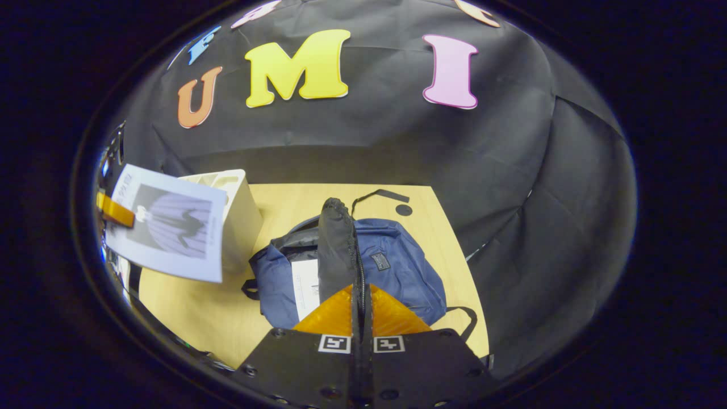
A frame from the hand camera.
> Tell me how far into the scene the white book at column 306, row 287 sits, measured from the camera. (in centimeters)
It's roughly 38.6 cm from the lens.
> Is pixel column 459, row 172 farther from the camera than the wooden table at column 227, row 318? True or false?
True
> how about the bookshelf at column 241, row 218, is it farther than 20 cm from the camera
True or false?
True
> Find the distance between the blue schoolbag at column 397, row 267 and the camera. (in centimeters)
I'd say 43.9 cm.
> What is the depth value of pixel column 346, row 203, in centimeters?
I'd estimate 63.4 cm.
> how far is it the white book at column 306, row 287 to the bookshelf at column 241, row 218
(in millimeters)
Around 261 mm, point to point.
